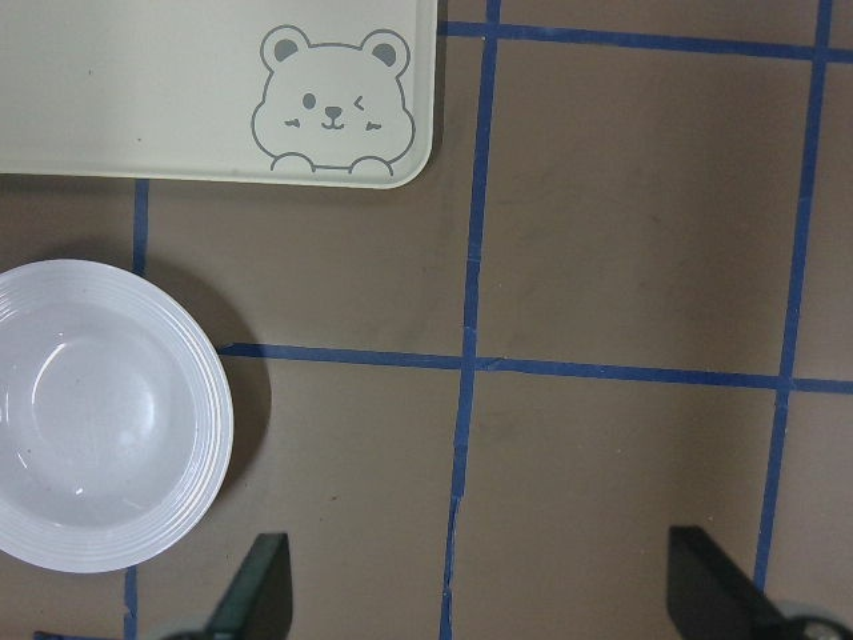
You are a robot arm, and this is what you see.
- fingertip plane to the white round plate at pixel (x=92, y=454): 29.3 centimeters
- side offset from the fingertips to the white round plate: left: 26.3 centimeters
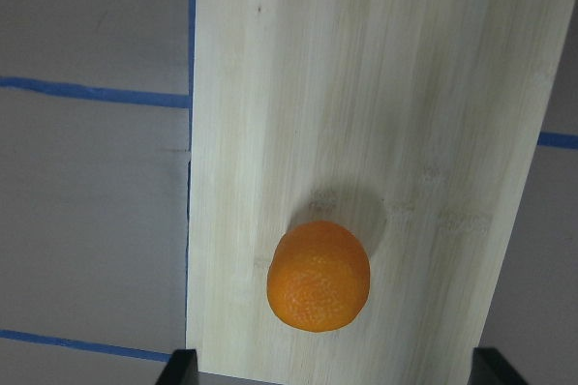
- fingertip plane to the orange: 10.1 centimeters
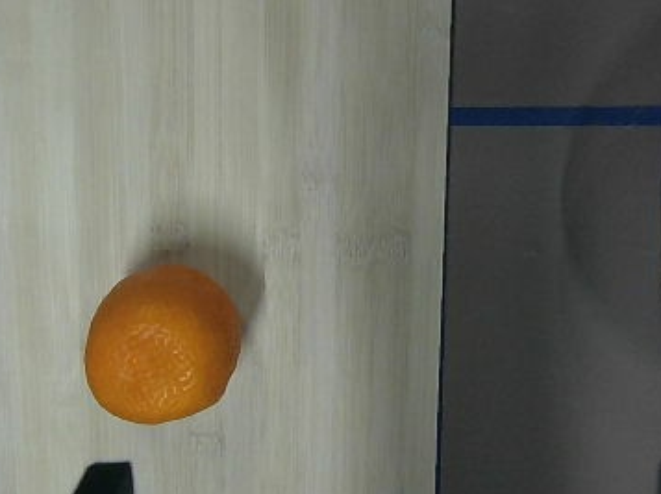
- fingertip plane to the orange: 22.0 centimeters
